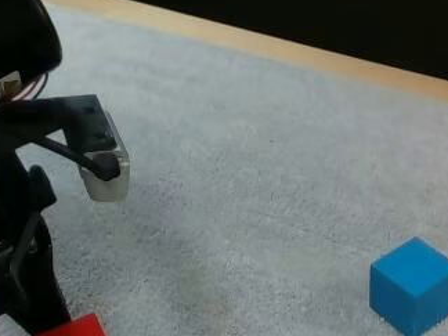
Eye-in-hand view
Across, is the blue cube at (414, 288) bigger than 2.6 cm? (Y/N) Y
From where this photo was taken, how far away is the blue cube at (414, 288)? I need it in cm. 51.3 cm
